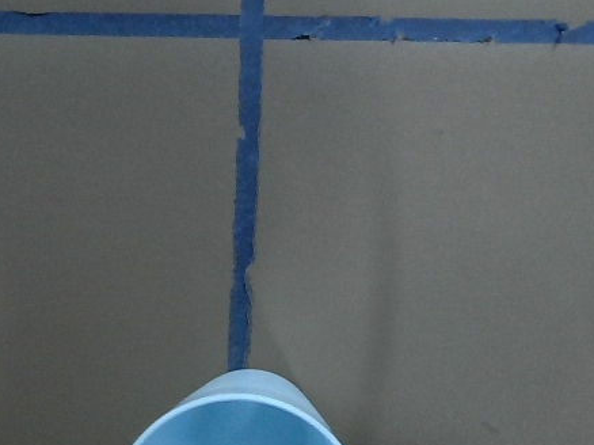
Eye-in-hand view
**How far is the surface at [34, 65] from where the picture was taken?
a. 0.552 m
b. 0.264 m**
b

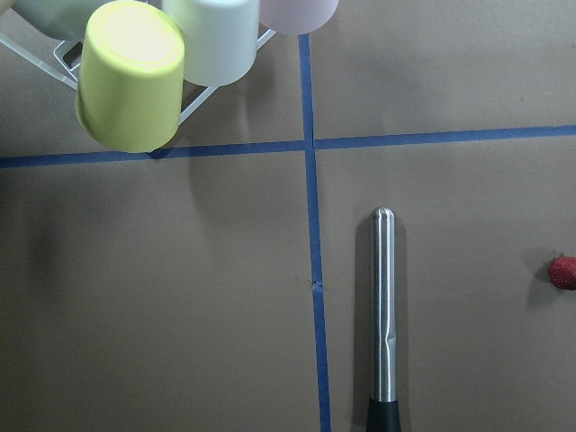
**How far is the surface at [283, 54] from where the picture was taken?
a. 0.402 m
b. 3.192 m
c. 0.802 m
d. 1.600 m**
a

